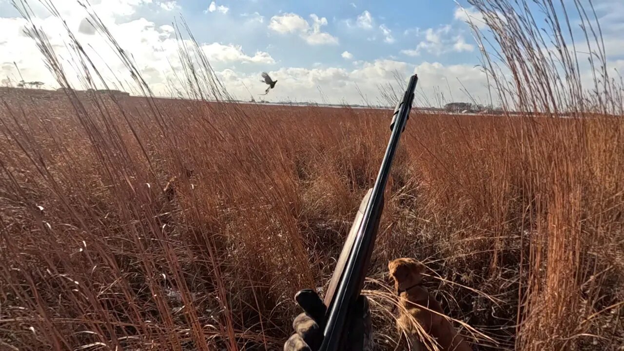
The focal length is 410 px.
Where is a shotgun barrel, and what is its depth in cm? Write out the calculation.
Location: (361, 239)
Endpoints: (325, 350), (414, 76)
Span in pixels = sqrt((414 - 325)^2 + (350 - 76)^2) = 288 px
Actual span ≈ 43.5 cm
Distance from the camera = focal length * actual span / span in pixels = 410 * 43.5 / 288 = 61.9 cm
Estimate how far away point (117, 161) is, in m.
0.891
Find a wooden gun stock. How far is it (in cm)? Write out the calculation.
Location: (349, 248)
Endpoints: (328, 305), (372, 188)
Span in pixels = sqrt((372 - 328)^2 + (305 - 188)^2) = 125 px
Actual span ≈ 20.7 cm
Distance from the camera = focal length * actual span / span in pixels = 410 * 20.7 / 125 = 67.9 cm
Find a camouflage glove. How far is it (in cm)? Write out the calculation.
Location: (315, 331)
Endpoints: (292, 322), (370, 328)
Span in pixels = sqrt((370 - 292)^2 + (328 - 322)^2) = 78 px
Actual span ≈ 10.1 cm
Distance from the camera = focal length * actual span / span in pixels = 410 * 10.1 / 78 = 53.1 cm
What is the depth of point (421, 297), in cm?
82.9
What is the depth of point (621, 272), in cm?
91.5
